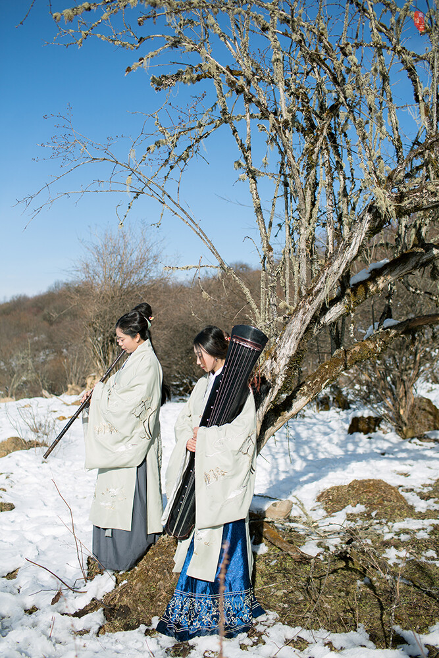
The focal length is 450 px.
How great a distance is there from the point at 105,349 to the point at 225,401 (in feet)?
33.6

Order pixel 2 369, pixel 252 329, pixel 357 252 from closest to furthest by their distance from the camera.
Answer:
pixel 252 329
pixel 357 252
pixel 2 369

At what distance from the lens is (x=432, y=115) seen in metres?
3.00

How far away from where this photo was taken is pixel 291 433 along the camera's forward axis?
776 centimetres

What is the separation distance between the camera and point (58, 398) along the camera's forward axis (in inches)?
395

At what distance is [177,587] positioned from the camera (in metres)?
2.46

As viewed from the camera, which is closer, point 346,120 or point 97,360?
point 346,120

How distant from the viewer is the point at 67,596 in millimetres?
2770

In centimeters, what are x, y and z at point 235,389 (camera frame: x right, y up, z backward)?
(9, -33, -246)

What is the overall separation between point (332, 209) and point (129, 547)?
260 centimetres

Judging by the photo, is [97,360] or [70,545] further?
[97,360]

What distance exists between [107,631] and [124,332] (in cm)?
175

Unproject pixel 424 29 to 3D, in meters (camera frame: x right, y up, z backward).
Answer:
(1.46, 2.13, -3.18)

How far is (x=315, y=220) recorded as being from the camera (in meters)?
3.10

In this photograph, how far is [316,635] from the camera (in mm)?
2295

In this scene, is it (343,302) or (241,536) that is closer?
(241,536)

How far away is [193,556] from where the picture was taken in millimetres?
2459

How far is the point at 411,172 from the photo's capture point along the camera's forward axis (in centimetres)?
294

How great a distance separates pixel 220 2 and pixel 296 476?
4792 mm

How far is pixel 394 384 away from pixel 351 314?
14.7 ft

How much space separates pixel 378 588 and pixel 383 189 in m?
2.38

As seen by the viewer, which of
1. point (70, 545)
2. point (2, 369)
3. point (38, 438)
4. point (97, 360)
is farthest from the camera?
point (2, 369)

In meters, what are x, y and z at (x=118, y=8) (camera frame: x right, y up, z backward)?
(-0.60, 1.91, -2.67)
